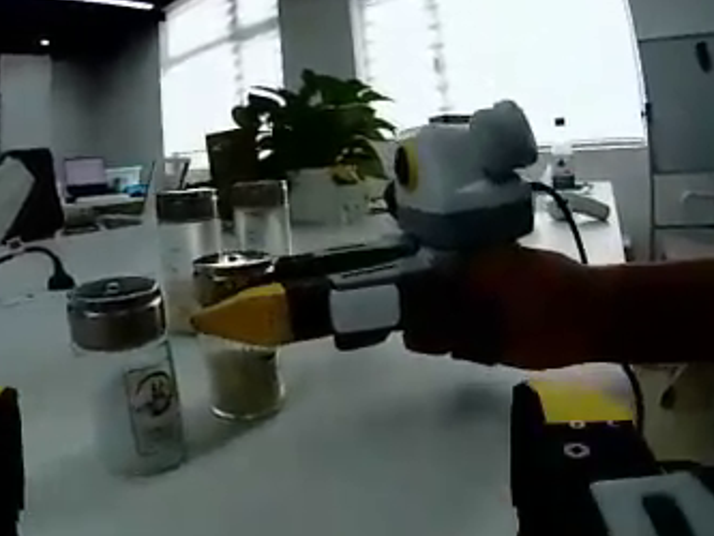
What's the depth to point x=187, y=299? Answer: 356 mm
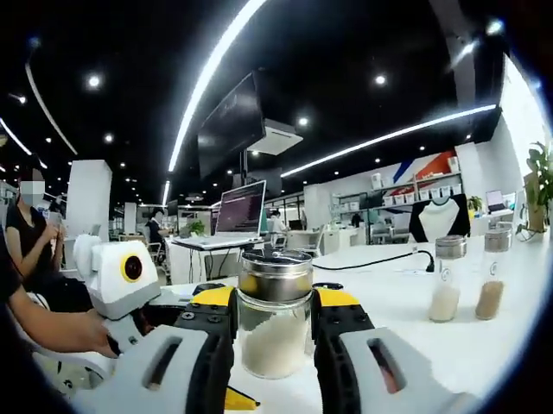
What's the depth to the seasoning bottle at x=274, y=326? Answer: 86 mm
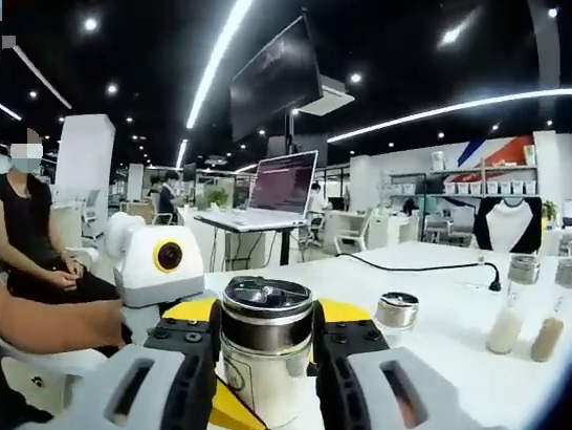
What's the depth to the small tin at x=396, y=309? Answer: 176 mm
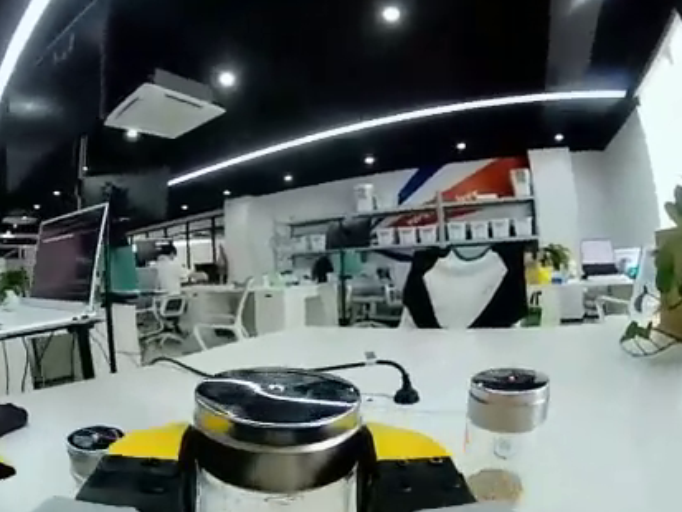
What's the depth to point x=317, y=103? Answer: 3814 mm
